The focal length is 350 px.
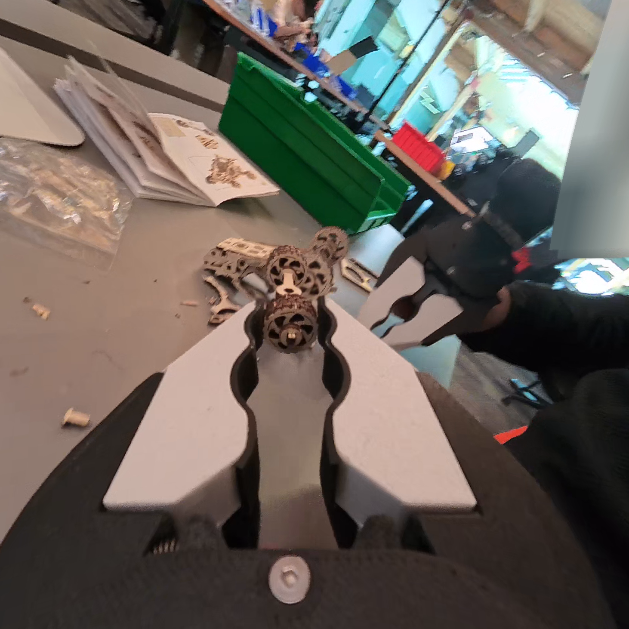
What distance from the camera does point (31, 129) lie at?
26.3 centimetres

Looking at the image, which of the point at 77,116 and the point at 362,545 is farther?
the point at 77,116

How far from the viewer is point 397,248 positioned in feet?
0.99

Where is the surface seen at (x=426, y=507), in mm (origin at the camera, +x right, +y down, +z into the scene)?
(20, 35, 61)

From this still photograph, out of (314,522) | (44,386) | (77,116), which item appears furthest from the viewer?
(77,116)

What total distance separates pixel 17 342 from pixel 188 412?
130mm

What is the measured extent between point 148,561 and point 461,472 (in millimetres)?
57

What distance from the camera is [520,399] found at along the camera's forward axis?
8.268 ft

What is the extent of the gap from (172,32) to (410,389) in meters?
2.03

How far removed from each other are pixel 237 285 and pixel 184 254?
0.05 metres

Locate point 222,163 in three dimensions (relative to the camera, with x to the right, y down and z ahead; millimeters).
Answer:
(-107, -174, 410)

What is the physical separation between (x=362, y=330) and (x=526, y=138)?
6.32 meters

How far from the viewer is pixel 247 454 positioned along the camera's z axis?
0.07 m

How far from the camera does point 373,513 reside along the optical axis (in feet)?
0.21

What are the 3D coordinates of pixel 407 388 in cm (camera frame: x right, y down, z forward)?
(2.4, 1.9, 8.9)

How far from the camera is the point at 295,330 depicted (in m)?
0.13

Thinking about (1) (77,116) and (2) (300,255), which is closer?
(2) (300,255)

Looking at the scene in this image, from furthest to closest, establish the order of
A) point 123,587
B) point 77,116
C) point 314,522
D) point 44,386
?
point 77,116
point 314,522
point 44,386
point 123,587

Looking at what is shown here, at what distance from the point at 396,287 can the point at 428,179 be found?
1663mm

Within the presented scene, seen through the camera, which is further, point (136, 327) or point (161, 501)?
point (136, 327)

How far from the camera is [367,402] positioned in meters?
0.08

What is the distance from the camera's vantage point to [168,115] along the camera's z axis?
0.43 m

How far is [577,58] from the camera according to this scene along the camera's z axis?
553.0 centimetres
